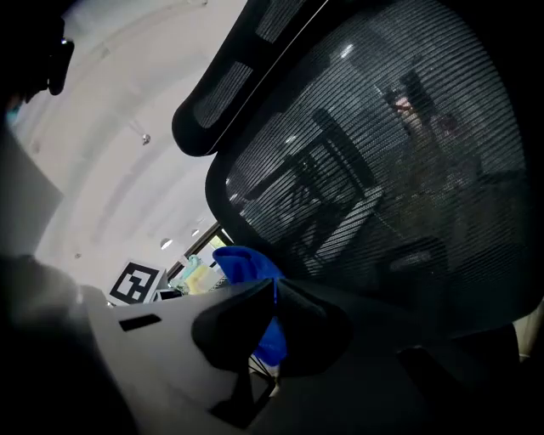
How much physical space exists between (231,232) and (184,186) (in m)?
5.201

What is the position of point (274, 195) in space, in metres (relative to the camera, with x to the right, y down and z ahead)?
(-0.001, -0.027, 0.170)

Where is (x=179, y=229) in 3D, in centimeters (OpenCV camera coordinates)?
(-473.3, 68.7, 550.2)

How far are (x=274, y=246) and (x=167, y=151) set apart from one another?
13.609 feet

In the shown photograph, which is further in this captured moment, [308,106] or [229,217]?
[229,217]

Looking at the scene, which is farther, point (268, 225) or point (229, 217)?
point (229, 217)

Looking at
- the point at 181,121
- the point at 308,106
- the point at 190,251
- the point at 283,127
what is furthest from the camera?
the point at 190,251

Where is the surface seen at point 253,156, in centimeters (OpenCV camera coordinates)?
(-3.0, -8.1, 16.5)

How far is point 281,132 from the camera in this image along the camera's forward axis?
0.134 m

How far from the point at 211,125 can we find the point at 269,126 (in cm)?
9.7

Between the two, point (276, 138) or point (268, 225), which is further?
point (268, 225)

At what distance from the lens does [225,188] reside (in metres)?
0.212

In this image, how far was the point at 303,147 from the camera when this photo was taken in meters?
0.129

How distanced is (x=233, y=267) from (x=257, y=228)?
0.070 metres

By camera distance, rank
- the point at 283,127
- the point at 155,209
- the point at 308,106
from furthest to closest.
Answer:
the point at 155,209 → the point at 283,127 → the point at 308,106

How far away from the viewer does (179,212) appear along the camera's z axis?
483.3 cm

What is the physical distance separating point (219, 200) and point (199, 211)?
6.657m

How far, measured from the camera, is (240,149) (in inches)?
6.68

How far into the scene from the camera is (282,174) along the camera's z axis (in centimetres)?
15.4

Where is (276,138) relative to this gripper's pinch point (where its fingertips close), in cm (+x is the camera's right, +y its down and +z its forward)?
(0.8, -14.6, 3.3)

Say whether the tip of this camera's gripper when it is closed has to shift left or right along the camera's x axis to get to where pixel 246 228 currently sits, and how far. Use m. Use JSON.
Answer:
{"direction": "left", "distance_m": 0.044}

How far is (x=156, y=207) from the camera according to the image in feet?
12.025

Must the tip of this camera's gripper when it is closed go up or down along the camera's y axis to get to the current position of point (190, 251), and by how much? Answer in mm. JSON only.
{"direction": "down", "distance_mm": 243}

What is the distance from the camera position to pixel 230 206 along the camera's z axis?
22.1cm

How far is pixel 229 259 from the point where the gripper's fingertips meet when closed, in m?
0.091

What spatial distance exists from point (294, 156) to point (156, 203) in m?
5.403

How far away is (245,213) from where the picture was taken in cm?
21.0
